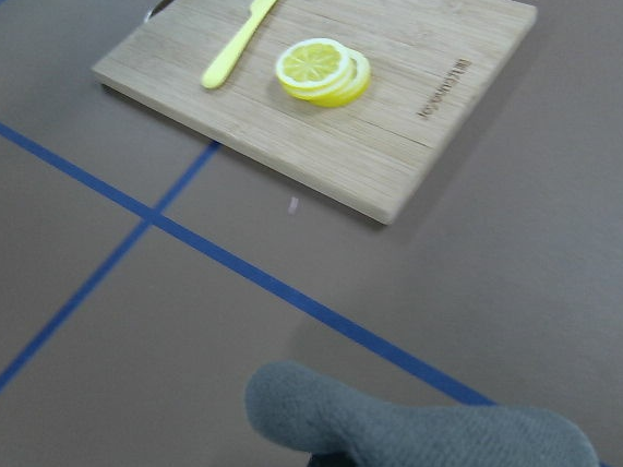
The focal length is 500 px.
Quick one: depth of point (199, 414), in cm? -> 31.1 cm.
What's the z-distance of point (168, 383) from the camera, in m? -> 0.324 m.
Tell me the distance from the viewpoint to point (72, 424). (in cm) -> 32.1 cm.
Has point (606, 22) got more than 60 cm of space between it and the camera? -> No.
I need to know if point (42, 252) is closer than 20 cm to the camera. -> No.
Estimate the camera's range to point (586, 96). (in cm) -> 37.6 cm.
